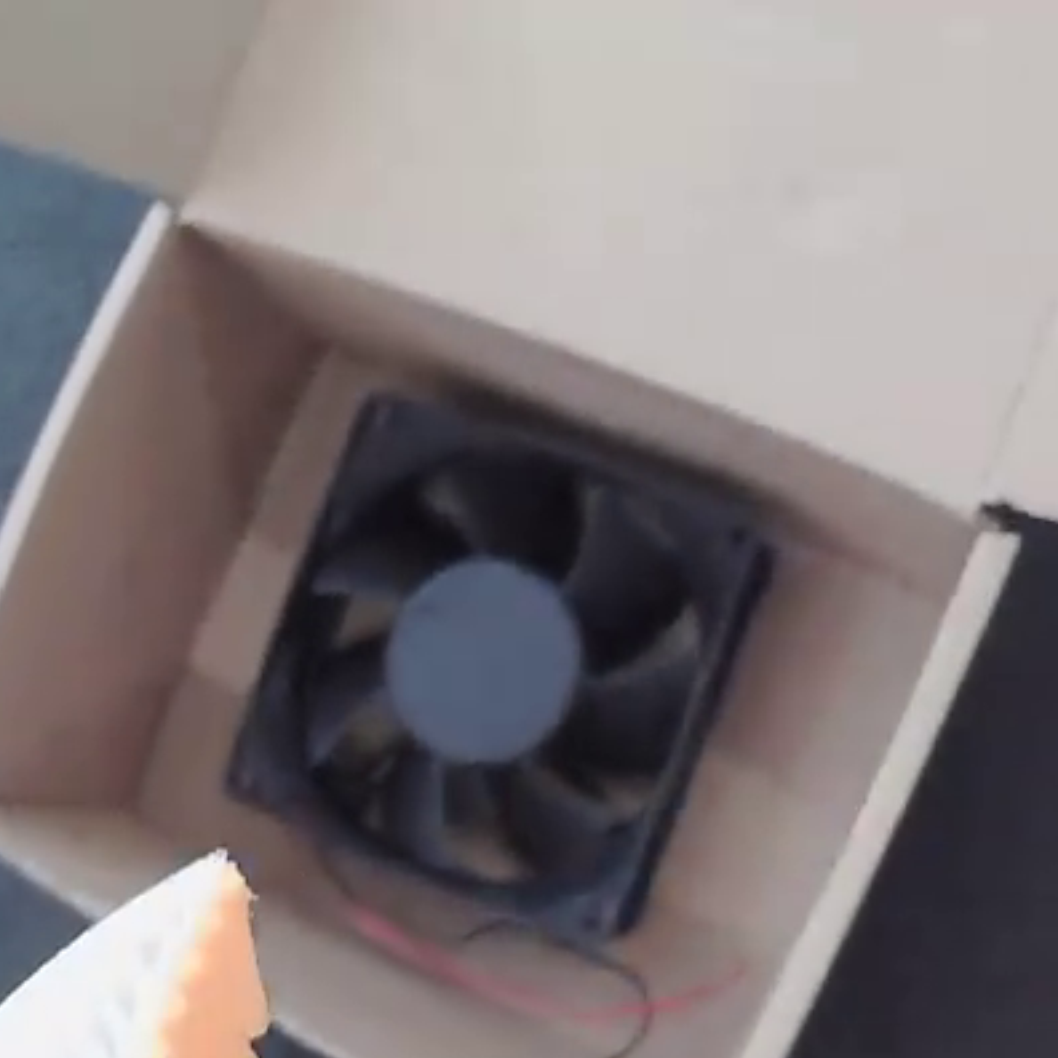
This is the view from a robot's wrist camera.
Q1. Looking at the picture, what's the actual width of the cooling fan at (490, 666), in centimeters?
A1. It measures about 9.4 cm.

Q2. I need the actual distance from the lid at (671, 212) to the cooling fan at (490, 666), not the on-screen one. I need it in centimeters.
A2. About 10.5 cm, straight-line.

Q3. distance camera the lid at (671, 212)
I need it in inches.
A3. The depth is 9.5 in.

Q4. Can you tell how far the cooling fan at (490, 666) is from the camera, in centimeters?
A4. 30.2 cm or so.

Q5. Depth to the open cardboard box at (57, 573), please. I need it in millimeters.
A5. Approximately 276 mm.

